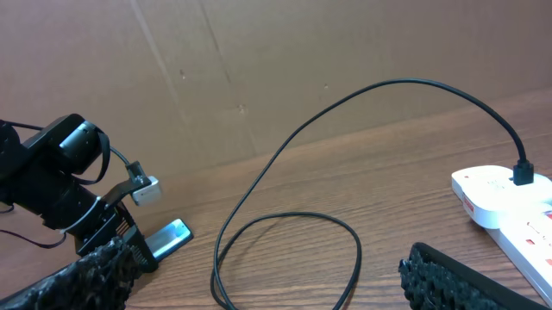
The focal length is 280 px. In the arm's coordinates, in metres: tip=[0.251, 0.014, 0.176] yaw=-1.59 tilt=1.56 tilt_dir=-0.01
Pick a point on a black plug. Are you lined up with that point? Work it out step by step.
Black plug: at (523, 169)
Spot straight below the gripper: below the image
Error right in the image ≈ 0.213 m
Error up in the image ≈ 0.168 m
Image right, in the arm's axes = (cos(yaw), sin(yaw)) = (cos(-1.59), sin(-1.59)) = (-0.019, -1.000)
Image up, in the arm's axes = (-sin(yaw), cos(yaw)) = (1.000, -0.019)
Move = error right × image right + error up × image up = 0.213 × (-0.019, -1.000) + 0.168 × (1.000, -0.019) = (0.164, -0.216) m
New position = tip + move = (0.251, 0.014) + (0.164, -0.216) = (0.415, -0.202) m
Distance to move = √(0.164² + (-0.216)²) = 0.271 m
Lined up (within 0.02 m)? 0.271 ≥ 0.02, so no
